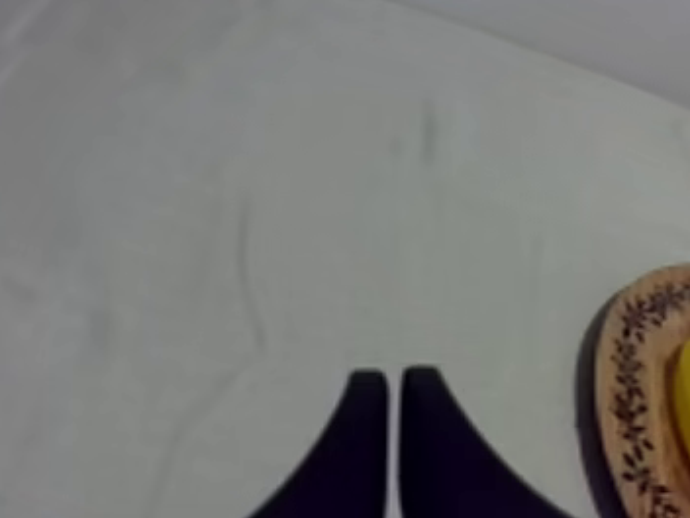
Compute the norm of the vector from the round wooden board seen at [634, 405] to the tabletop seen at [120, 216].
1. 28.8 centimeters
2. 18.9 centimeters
1
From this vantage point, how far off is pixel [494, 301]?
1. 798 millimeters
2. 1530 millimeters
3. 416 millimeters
3
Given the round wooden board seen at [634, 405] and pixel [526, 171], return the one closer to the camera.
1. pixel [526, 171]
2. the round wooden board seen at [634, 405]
2
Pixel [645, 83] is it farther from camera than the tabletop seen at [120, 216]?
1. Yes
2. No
1
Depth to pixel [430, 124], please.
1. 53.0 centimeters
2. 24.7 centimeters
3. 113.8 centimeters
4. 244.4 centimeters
1
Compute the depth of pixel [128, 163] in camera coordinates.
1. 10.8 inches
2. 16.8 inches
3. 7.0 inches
2
